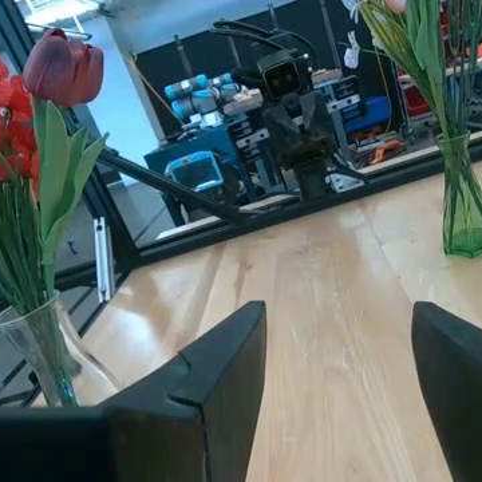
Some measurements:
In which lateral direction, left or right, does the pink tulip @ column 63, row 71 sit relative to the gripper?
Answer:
left
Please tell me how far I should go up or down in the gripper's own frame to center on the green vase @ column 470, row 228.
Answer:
down by 9.1 centimetres
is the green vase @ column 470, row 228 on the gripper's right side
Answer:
yep
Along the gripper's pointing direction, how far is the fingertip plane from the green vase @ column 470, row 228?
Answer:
34.6 centimetres
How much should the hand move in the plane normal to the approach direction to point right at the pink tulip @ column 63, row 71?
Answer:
left by 17.5 centimetres, then up by 6.3 centimetres
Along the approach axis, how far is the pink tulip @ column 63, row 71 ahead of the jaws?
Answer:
22.1 centimetres
